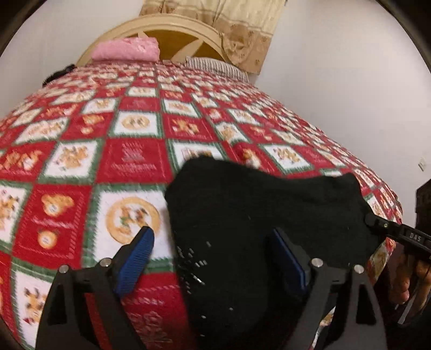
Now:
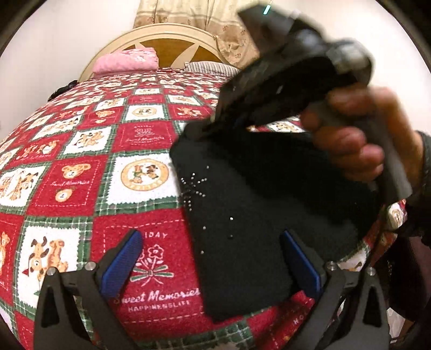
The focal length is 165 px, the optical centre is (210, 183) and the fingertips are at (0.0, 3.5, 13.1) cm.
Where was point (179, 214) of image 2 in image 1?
[174, 281]
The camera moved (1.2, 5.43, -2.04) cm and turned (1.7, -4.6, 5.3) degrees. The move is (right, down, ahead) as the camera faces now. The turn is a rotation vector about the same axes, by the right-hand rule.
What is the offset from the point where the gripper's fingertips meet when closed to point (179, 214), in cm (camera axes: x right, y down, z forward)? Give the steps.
Same point in image 1: (174, 281)
Lens distortion: too large to triangulate
Depth by eye ≈ 12.8 cm
Right of the camera = (x − centre x) × depth / focal length = (179 − 210) × 12.8 / 165 = -2.4 cm
Down from the camera = (y − centre y) × depth / focal length = (214 − 183) × 12.8 / 165 = 2.4 cm
From the fingertips = (right, down, depth) − fingertips = (-2.4, 2.4, 12.8) − (0.0, 3.5, 13.1) = (-2.4, -1.1, -0.3) cm
Between the fingers? maybe
